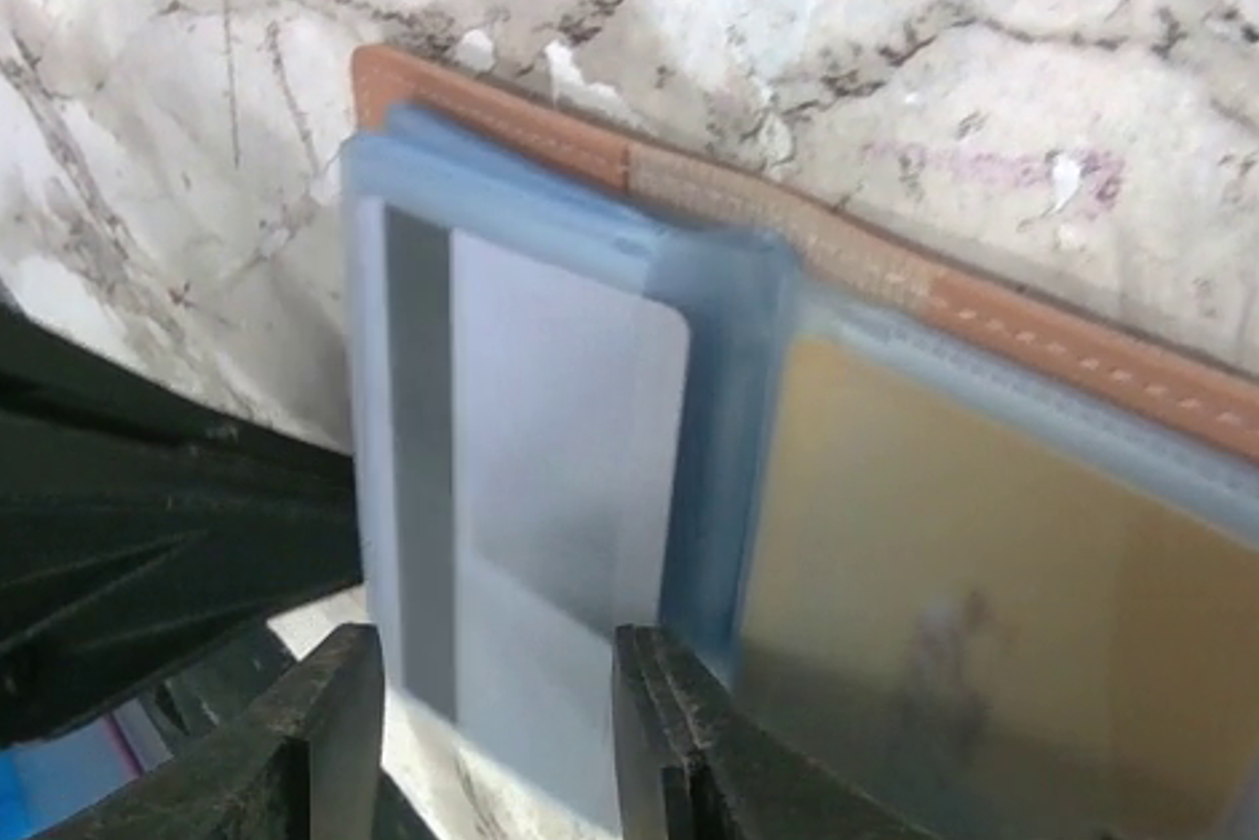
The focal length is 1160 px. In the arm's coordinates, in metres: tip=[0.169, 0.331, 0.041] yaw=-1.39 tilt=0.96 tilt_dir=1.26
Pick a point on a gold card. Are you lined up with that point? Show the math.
Gold card: pixel (1030, 648)
Where the gripper would land, going straight down: (584, 608)
Offset right in the picture ≈ 0.058 m
Offset up in the picture ≈ 0.021 m (measured in the arm's xy plane; from this camera angle, the point appears below the landing spot)
Picture right, in the arm's axes = (cos(yaw), sin(yaw)) = (cos(-1.39), sin(-1.39)) = (0.180, -0.984)
Picture up, in the arm's axes = (-sin(yaw), cos(yaw)) = (0.984, 0.180)
Move = offset right × picture right + offset up × picture up = 0.058 × (0.180, -0.984) + 0.021 × (0.984, 0.180) = (0.031, -0.053) m
Goal = tip + move = (0.169, 0.331) + (0.031, -0.053) = (0.200, 0.278) m
Length of the move = √(0.031² + (-0.053)²) = 0.061 m
Lined up (within 0.02 m)? 0.061 ≥ 0.02, so no
